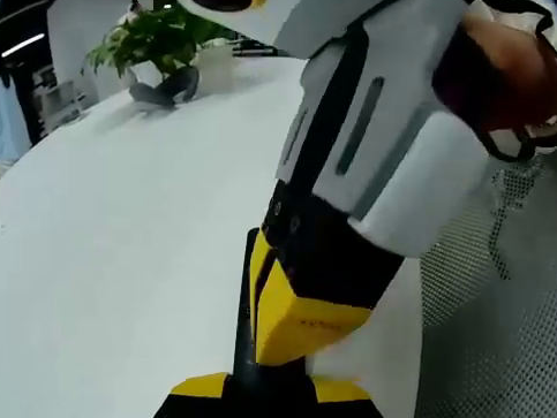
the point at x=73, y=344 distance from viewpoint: 10.9 cm
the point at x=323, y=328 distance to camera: 6.3 cm
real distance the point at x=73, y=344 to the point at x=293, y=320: 17.5 cm
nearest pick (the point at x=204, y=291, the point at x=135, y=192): The point at x=204, y=291
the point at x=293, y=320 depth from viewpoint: 5.9 cm
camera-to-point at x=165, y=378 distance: 10.4 cm
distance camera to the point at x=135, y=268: 16.3 cm
